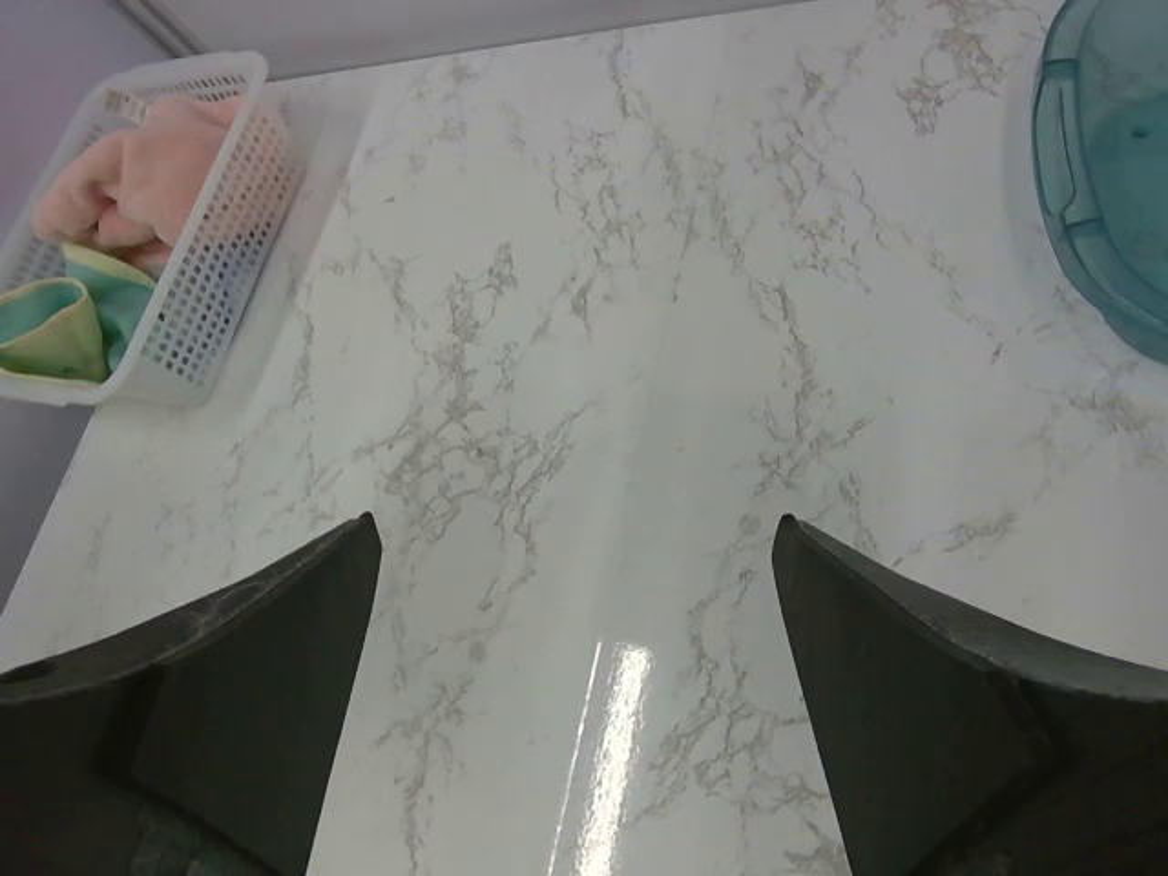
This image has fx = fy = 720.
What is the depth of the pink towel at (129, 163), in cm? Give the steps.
Actual size ~ 10.2 cm
Edge pixels: (93, 146), (197, 195)
Size in pixels = sqrt((197 - 93)**2 + (195 - 146)**2) = 115 px
Distance from the camera = focal length * actual size / size in pixels = 720 * 10.2 / 115 = 63.9 cm
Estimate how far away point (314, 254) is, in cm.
66.9
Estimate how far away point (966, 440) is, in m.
0.400
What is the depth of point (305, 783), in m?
0.113
